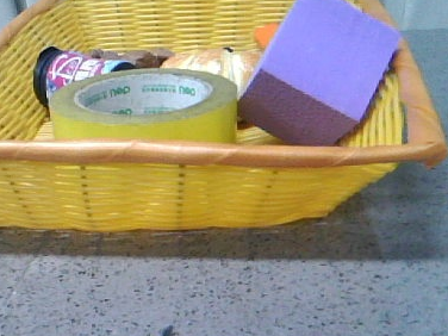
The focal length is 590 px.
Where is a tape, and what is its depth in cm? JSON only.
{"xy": [144, 105], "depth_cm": 39.1}
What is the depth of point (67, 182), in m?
0.284
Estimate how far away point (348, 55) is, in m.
0.316
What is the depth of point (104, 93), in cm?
37.8
